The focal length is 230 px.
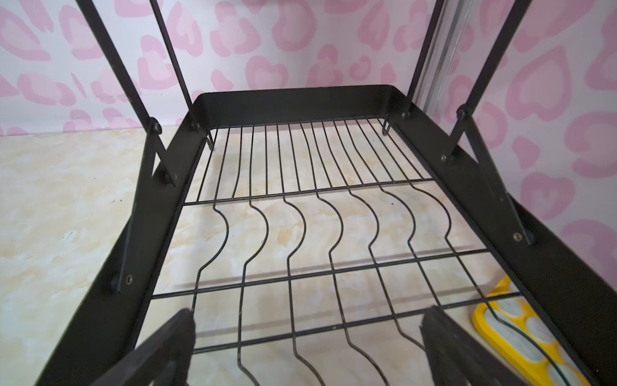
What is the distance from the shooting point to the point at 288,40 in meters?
0.369

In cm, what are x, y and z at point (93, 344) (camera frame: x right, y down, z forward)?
(-11.1, 7.3, 11.8)

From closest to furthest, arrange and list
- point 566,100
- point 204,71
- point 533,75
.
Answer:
1. point 566,100
2. point 533,75
3. point 204,71

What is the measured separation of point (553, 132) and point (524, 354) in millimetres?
235

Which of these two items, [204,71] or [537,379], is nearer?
[537,379]

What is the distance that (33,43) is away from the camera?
33.1 centimetres

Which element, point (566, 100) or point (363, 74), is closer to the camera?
point (566, 100)

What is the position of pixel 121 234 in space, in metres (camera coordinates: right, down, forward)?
(-0.119, 0.025, 0.145)

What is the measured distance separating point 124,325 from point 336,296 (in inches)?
5.63

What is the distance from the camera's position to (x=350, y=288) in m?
0.192

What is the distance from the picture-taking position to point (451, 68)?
392 mm

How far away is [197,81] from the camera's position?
39.0 cm

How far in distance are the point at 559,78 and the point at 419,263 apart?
25.1cm

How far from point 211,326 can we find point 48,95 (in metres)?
0.479

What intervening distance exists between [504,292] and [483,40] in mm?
329

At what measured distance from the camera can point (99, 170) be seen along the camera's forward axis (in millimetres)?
307

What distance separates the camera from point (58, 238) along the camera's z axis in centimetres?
23.3

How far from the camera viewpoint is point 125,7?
321 mm

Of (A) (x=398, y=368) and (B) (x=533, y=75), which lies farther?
(B) (x=533, y=75)

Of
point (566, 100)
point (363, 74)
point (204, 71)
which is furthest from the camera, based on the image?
point (363, 74)

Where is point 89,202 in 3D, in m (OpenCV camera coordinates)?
(-0.257, 0.011, 0.267)

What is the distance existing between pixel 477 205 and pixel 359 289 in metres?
0.128

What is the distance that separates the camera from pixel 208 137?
321mm
